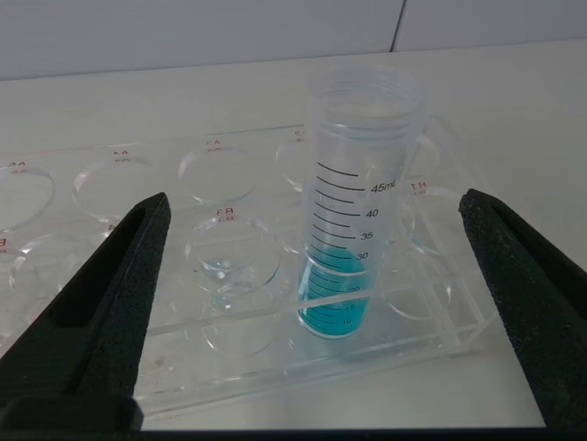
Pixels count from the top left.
**Of the two, the spot at (63, 196) and the spot at (280, 97), which is closest to the camera?
(1) the spot at (280, 97) (2) the spot at (63, 196)**
(2) the spot at (63, 196)

**So how far away from us is the spot at (59, 166) in this picture?
(1) 14.0 centimeters (2) 24.5 centimeters**
(2) 24.5 centimeters

**How far is the spot at (61, 250) from me, looking through this camera?
(1) 5.9 centimeters (2) 3.1 centimeters (3) 11.1 centimeters (4) 20.7 centimeters**
(4) 20.7 centimeters

**Distance of the spot at (73, 215) relative to the spot at (59, 166)?
(1) 7.4 centimeters (2) 4.4 centimeters**
(2) 4.4 centimeters

